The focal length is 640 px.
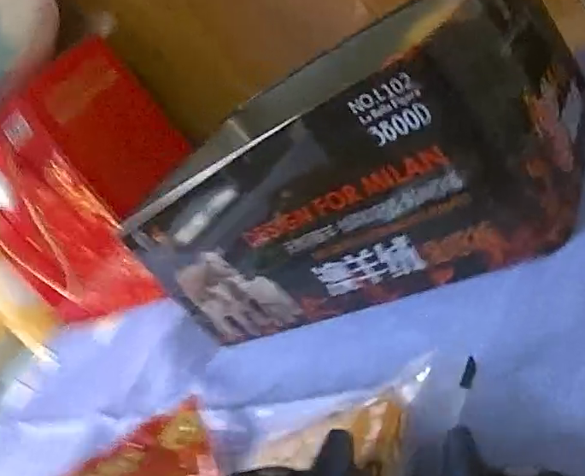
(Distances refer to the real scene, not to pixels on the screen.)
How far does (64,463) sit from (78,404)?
6.7 cm

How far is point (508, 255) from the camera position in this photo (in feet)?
0.674

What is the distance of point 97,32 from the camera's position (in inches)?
19.64

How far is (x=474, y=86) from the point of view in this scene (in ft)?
0.595

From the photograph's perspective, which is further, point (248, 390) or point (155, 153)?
point (155, 153)

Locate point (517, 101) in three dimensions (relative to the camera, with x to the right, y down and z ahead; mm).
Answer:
(73, -46, 198)

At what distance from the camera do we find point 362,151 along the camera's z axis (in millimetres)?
207

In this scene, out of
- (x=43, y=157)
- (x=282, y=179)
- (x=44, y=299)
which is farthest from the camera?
(x=44, y=299)

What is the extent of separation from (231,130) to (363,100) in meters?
0.196

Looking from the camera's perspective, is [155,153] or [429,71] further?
[155,153]

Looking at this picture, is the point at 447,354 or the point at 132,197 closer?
the point at 447,354

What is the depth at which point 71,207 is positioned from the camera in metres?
0.459

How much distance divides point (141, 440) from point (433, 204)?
160 millimetres

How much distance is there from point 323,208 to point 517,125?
76mm

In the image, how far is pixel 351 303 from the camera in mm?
257

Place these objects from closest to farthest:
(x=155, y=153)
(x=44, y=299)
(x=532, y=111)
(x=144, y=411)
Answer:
1. (x=532, y=111)
2. (x=144, y=411)
3. (x=155, y=153)
4. (x=44, y=299)

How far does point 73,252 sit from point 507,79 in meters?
0.391

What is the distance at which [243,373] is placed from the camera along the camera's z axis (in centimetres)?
28.2

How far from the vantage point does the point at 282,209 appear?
0.242m

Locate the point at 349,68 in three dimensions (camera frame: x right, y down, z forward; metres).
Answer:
(0.029, -0.091, 0.334)

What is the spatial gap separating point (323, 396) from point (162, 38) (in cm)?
36.0

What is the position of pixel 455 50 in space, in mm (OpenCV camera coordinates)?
(47, -56, 179)

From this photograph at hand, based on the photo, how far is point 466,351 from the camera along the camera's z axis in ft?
0.608
